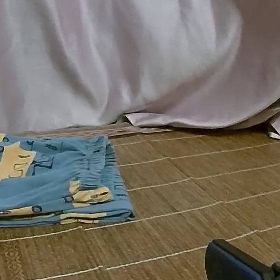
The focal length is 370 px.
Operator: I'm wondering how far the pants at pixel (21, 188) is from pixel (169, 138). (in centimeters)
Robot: 27.6 centimeters.
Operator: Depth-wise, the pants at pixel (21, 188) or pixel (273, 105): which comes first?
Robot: The pants at pixel (21, 188).
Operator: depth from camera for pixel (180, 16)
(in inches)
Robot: 21.6 inches.
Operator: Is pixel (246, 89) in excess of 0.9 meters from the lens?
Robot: No.
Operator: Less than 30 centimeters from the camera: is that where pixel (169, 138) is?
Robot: No.
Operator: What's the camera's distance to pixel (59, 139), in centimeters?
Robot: 43.3 centimeters.
